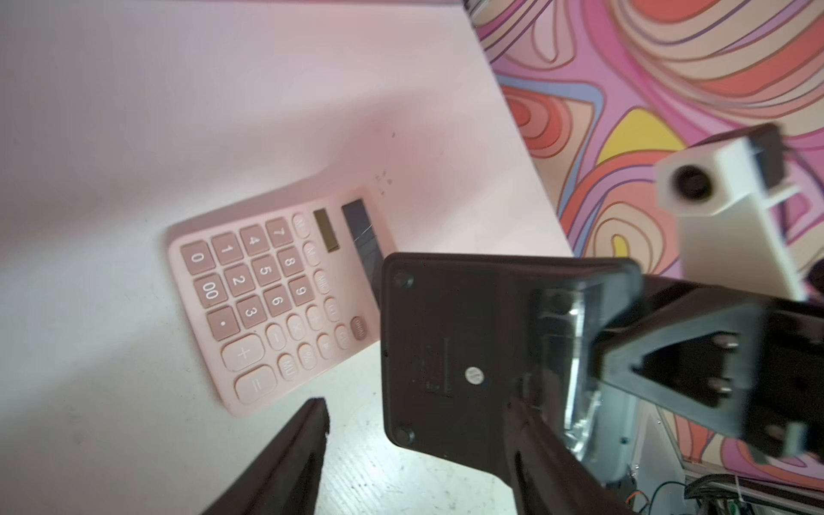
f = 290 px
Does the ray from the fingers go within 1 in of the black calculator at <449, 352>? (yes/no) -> no
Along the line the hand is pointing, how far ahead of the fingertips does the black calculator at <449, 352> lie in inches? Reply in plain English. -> Roughly 2.5 in.
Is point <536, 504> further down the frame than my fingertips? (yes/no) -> Yes.
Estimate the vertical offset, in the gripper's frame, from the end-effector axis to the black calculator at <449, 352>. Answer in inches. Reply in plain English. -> It's 1.5 in down.
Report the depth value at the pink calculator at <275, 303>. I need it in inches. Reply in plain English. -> It's 8.0 in away.
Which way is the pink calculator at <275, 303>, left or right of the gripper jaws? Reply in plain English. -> My answer: left.
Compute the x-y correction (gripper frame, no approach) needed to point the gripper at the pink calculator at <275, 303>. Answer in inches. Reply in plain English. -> It's 3.8 in left and 1.3 in down in the gripper's frame.
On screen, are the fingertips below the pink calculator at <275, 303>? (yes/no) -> Yes.
